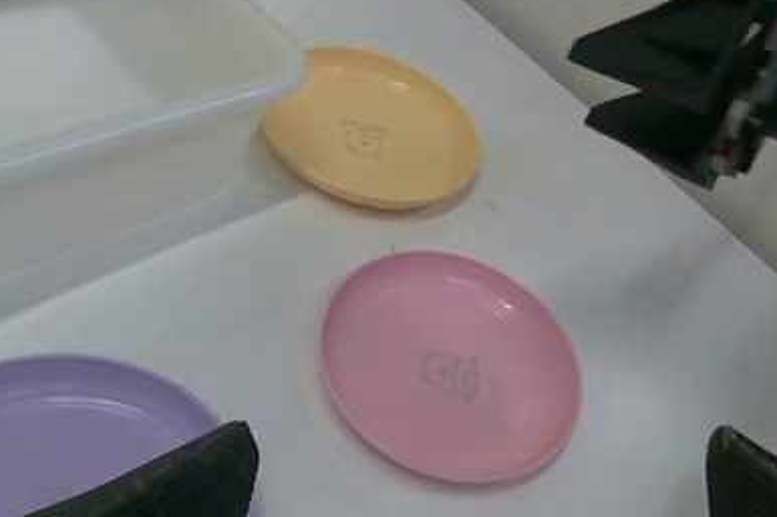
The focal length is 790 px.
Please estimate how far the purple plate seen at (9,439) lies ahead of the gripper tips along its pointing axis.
6.1 in
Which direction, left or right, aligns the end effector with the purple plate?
left
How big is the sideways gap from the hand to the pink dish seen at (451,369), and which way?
left: 1.5 in
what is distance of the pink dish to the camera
23.2 in
